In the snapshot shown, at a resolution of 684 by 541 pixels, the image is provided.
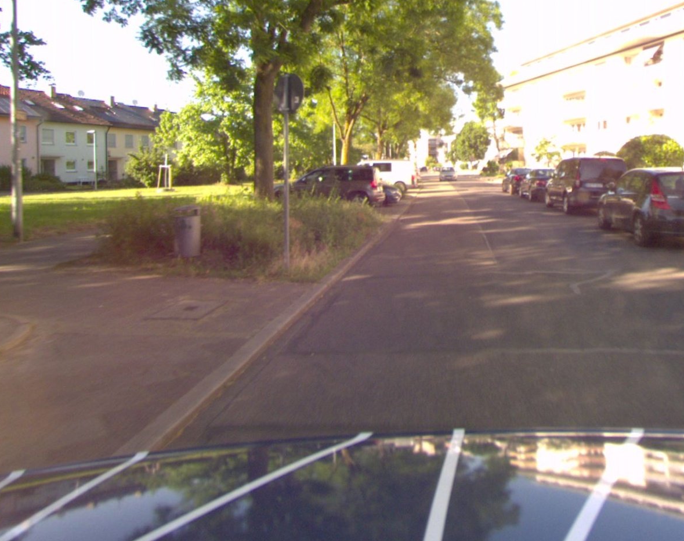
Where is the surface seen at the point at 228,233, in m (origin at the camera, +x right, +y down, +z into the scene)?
(-1.82, -0.69, 9.83)

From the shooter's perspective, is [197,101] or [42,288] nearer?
[42,288]

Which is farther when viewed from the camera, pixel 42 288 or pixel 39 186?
pixel 39 186

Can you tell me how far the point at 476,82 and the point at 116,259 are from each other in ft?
62.6

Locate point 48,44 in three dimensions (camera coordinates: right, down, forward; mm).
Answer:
(-9649, -7738, 19348)

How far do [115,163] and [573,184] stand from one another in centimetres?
5649

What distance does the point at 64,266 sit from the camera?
1017 cm

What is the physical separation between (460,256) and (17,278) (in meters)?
6.88

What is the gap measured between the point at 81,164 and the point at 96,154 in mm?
1814

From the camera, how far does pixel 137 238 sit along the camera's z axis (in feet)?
31.2

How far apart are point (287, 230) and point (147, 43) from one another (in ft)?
15.5

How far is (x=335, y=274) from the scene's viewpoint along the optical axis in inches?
337

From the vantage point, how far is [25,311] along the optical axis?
7271 millimetres

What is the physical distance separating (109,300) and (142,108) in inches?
2701

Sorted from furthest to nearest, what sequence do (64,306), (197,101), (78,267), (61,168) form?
(61,168), (197,101), (78,267), (64,306)

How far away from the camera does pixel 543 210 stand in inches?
763

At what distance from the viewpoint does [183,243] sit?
829cm

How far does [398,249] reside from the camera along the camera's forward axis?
1105 centimetres

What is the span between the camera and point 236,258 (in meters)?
8.80

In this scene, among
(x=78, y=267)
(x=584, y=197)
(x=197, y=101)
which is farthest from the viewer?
(x=197, y=101)

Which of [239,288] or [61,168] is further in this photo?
[61,168]

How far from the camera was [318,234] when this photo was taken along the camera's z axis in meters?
9.78

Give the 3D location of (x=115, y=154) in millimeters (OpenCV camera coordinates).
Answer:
(-22877, -12653, 60757)
